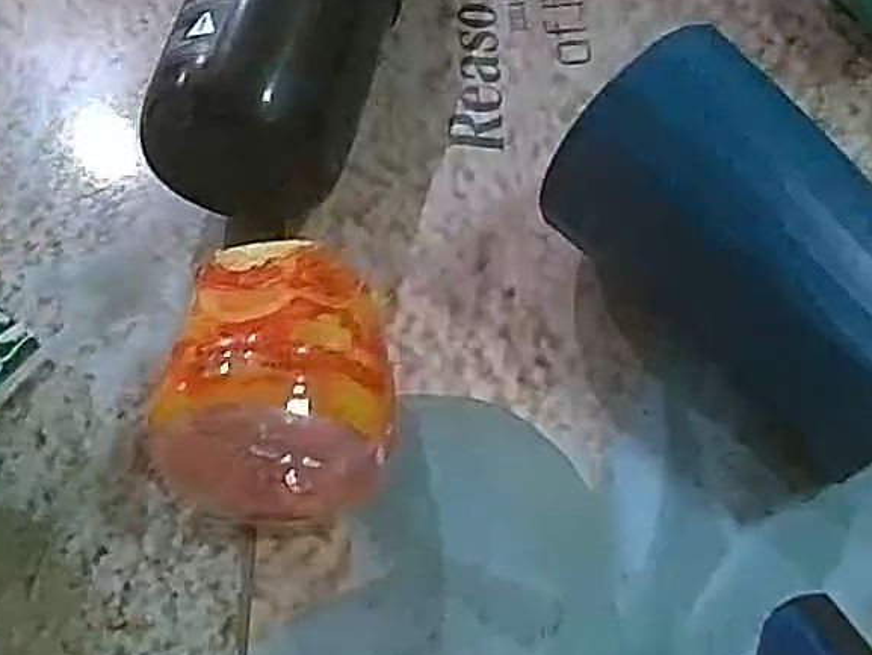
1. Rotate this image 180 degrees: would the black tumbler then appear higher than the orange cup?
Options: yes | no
no
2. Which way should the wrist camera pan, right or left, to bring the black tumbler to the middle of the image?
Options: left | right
left
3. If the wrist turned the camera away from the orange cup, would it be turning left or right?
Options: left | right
right
